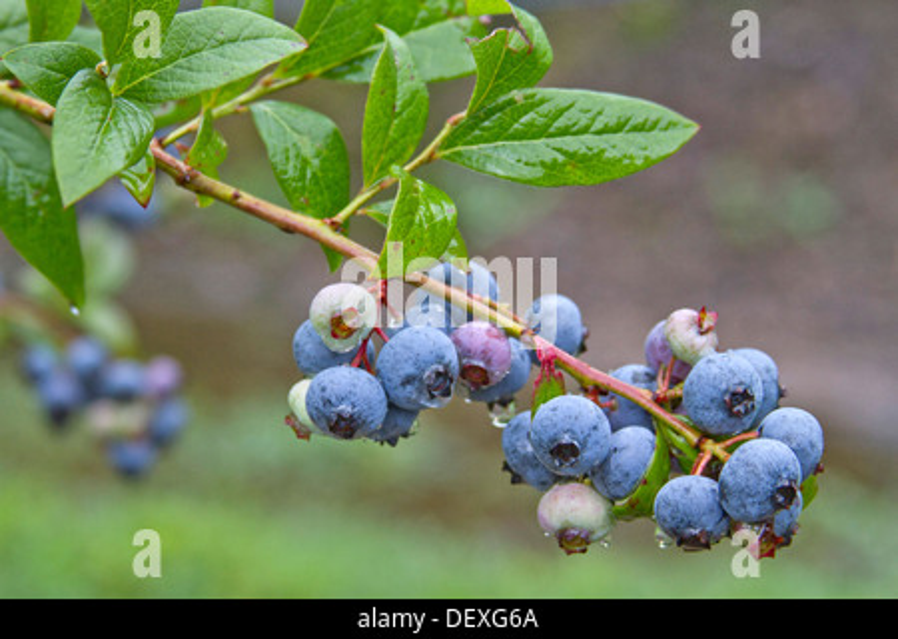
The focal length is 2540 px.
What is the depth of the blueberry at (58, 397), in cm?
101.6
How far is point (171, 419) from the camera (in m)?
1.111
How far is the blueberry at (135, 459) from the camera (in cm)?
109.6
